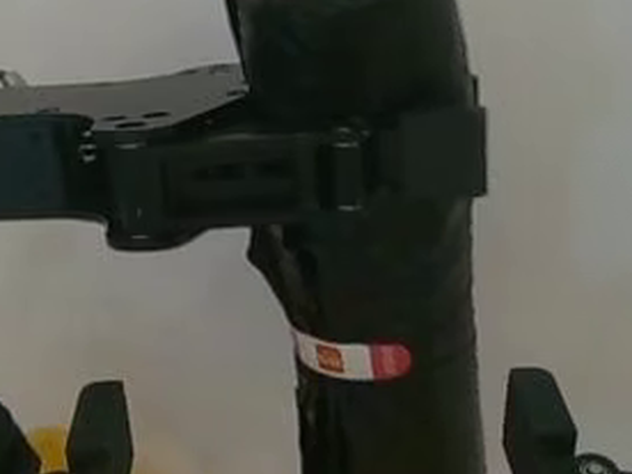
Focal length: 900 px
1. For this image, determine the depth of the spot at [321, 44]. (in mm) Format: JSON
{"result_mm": 181}
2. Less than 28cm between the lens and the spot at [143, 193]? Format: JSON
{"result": true}
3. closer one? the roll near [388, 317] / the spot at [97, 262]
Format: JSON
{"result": "roll near [388, 317]"}
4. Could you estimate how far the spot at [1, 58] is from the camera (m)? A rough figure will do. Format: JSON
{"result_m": 0.48}
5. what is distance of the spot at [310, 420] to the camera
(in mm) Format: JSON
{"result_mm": 230}
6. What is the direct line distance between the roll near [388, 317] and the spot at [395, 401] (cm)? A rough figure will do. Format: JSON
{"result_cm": 2}
